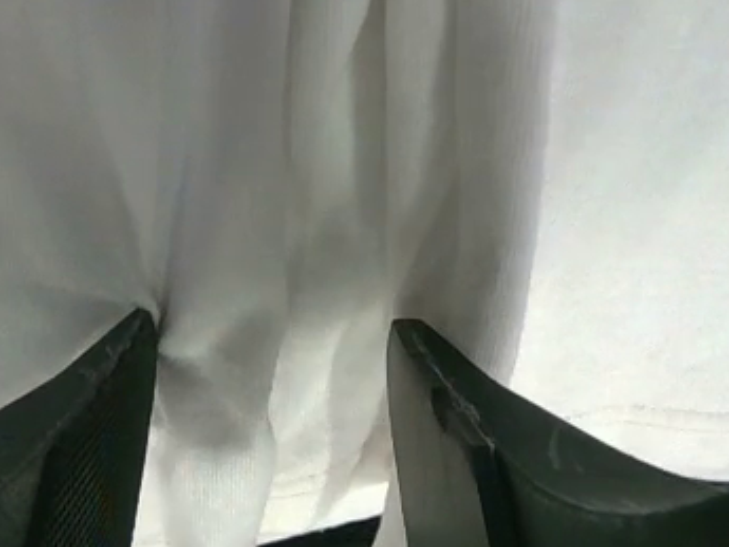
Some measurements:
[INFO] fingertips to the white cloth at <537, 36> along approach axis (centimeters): 2
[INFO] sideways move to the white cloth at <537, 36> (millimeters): 41 right
